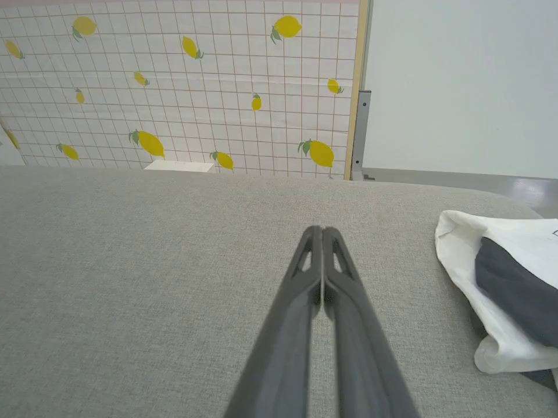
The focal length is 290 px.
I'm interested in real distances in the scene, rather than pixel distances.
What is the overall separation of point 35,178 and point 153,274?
0.361m

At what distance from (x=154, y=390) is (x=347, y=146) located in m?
0.837

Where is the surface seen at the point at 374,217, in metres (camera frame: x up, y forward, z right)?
(-0.012, 0.354, 0.121)

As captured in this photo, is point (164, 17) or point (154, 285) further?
point (164, 17)

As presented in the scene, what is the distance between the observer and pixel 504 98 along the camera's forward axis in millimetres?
870

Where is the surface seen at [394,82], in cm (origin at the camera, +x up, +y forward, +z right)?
(42.3, 91.7, 38.7)

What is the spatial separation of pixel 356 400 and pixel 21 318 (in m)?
0.312

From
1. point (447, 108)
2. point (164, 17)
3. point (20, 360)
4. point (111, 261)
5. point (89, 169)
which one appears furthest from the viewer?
point (447, 108)

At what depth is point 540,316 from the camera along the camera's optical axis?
0.599 ft

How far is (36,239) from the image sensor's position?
1.133 ft

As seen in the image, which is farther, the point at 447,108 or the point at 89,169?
the point at 447,108

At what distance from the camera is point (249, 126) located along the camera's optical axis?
941 mm

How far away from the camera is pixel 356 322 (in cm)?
6.7

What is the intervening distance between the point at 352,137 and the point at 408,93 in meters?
0.267

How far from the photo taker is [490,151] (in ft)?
3.198

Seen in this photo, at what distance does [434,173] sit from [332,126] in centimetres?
51.9

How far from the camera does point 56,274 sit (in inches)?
11.58

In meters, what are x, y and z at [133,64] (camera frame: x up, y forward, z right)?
(0.436, 0.901, -0.438)

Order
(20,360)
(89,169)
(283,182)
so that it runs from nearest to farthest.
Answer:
(20,360), (283,182), (89,169)

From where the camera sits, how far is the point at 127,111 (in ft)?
3.266

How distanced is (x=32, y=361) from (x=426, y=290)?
32.4 centimetres

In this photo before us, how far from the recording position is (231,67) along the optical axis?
84.9 cm

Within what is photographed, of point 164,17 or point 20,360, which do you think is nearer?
point 20,360
